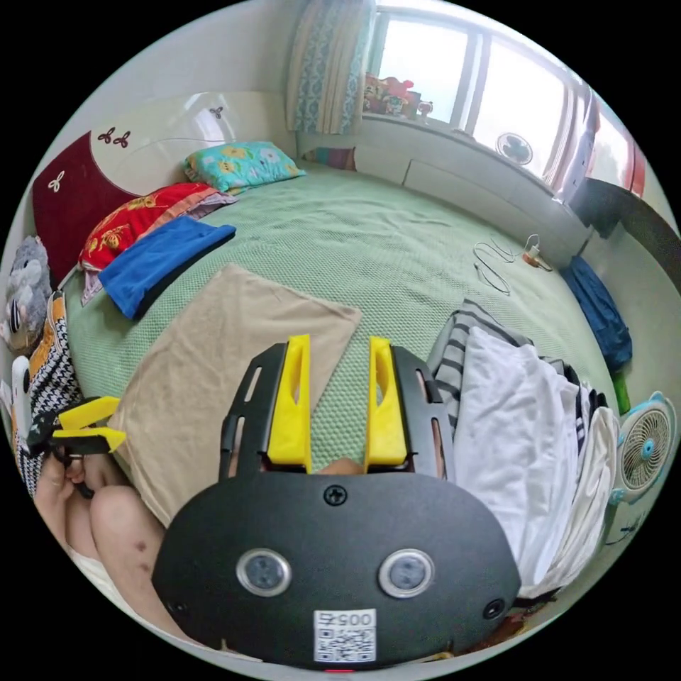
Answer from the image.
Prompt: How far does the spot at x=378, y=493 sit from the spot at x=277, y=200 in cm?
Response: Around 75.9cm

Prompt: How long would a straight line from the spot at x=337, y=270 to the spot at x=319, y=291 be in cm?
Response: Around 6.5cm

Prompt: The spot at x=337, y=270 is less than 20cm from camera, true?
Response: Nope

